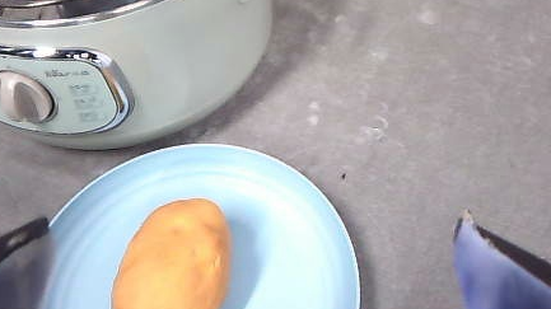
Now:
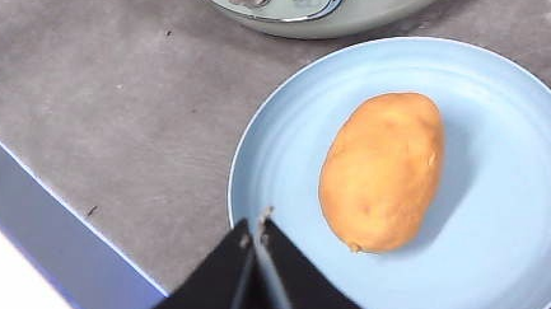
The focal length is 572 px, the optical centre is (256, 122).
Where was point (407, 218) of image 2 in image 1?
out of view
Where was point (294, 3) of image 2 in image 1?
[80, 117]
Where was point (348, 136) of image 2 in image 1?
[138, 248]
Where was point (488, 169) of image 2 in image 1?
[272, 263]
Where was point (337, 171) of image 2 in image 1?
[128, 285]
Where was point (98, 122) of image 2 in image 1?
out of view
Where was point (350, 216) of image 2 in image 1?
out of view
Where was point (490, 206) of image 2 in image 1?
[276, 299]
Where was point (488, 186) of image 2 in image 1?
[273, 279]
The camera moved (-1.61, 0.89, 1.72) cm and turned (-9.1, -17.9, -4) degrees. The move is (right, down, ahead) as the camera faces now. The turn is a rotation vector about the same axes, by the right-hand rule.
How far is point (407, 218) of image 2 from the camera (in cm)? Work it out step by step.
In image 1: out of view, so can't triangulate
Depth by eye ~ 29.8 cm
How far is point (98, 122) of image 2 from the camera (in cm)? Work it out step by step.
In image 1: out of view, so can't triangulate
Depth by eye ~ 44.7 cm
